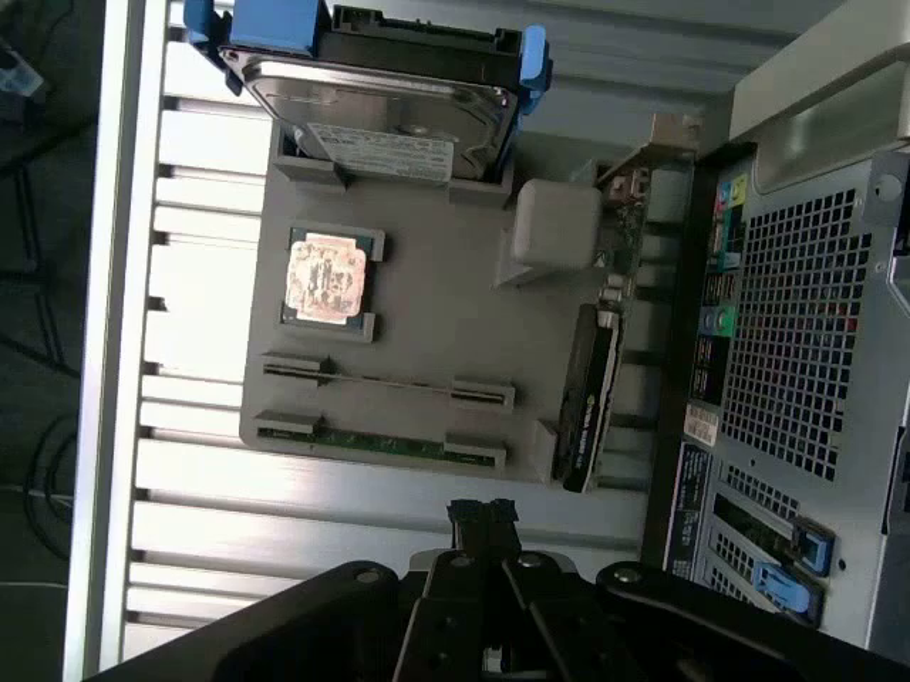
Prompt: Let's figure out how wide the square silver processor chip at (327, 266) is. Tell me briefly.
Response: Best guess: 4.3 cm.

